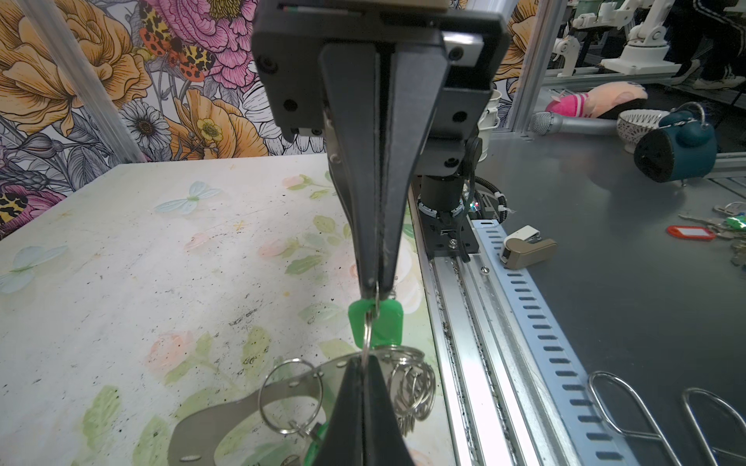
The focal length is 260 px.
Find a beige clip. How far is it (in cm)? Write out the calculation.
Position in the image: (522, 253)
Opposite edges: (501, 253), (553, 254)
Apparent span = √((553 − 501)² + (254 − 253)²) = 52 px
Actual span ≈ 6.6 cm
Depth = focal length × actual span / apparent span = 260 × 6.6 / 52 = 33.0 cm
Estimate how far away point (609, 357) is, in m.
0.252
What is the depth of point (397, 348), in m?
0.102
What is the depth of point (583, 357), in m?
0.253
